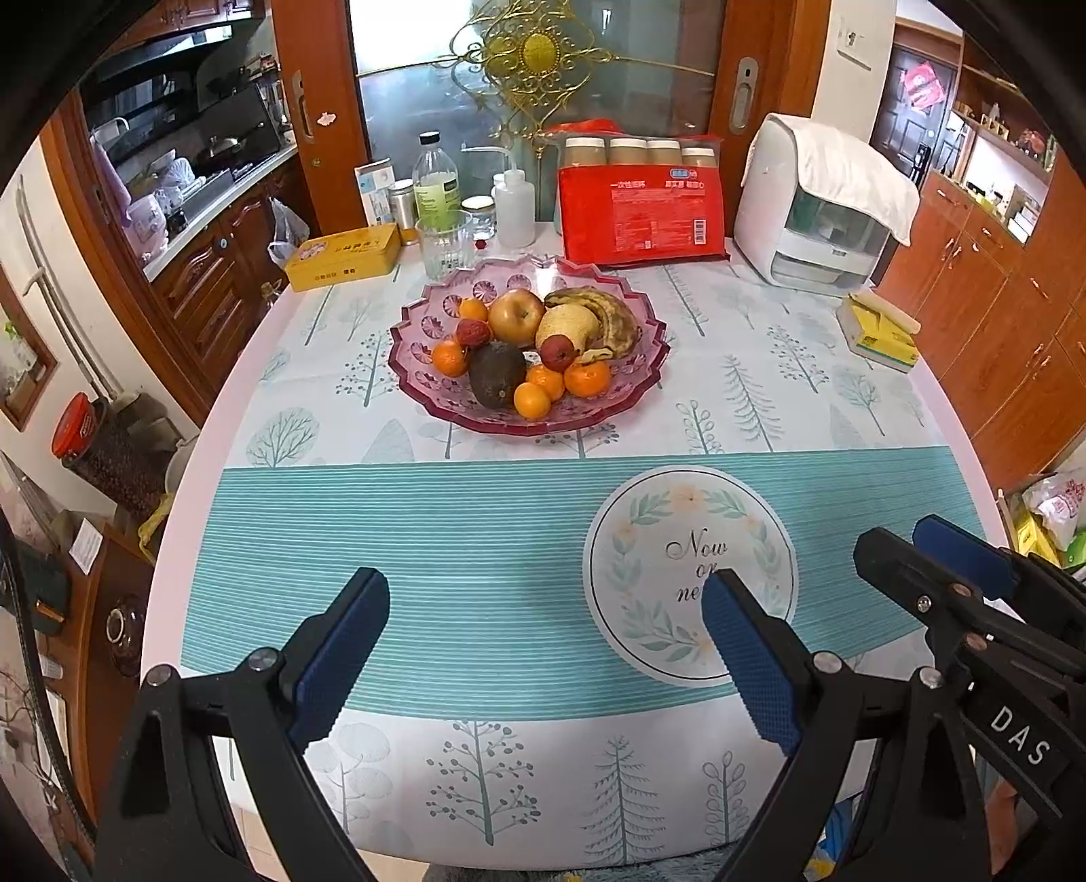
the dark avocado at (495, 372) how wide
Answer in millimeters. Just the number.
53
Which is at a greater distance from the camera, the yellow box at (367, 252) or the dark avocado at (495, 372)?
yellow box
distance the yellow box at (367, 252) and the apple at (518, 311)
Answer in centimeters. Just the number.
30.9
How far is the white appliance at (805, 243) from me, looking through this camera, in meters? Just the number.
0.485
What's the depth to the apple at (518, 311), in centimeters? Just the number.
42.6
